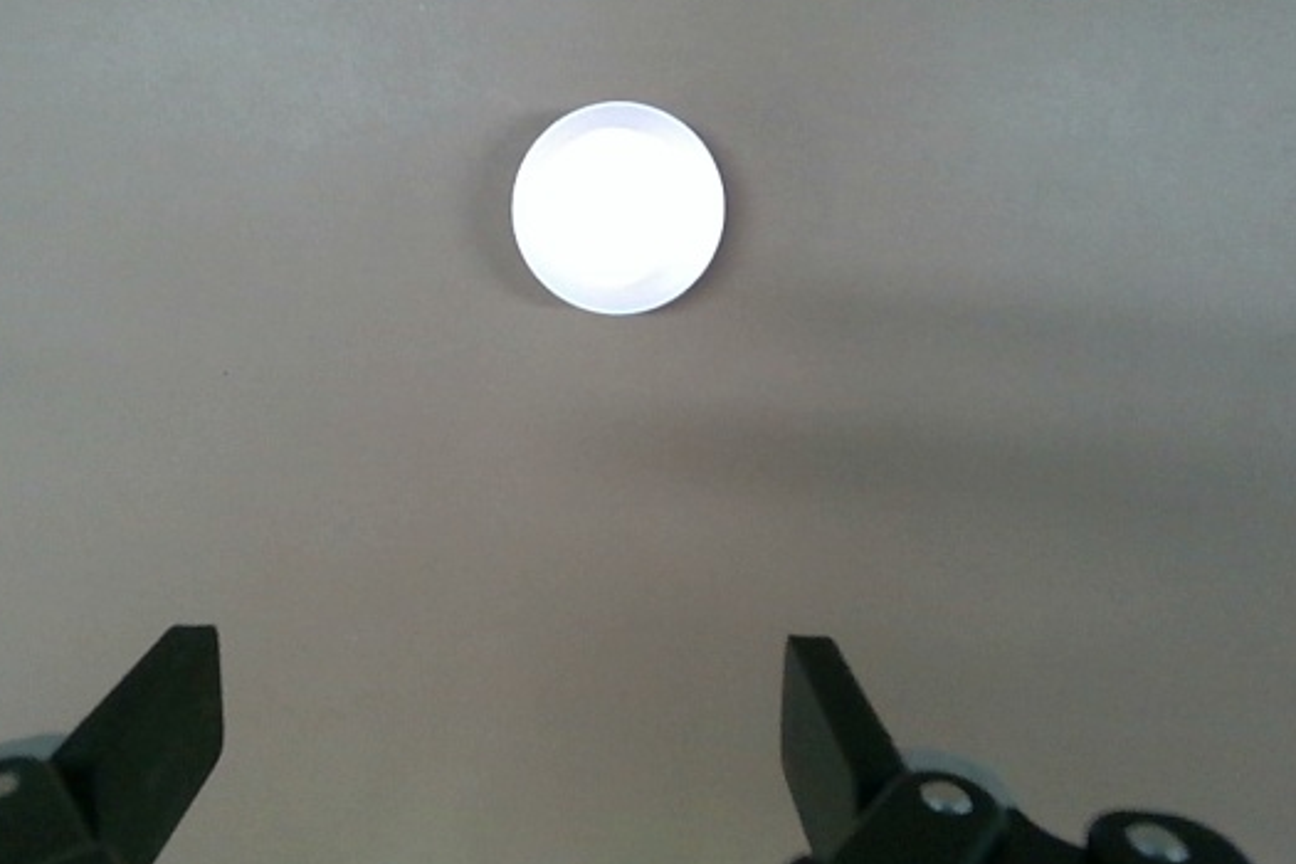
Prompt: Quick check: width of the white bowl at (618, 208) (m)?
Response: 0.124 metres

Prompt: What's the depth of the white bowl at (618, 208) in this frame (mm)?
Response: 574 millimetres

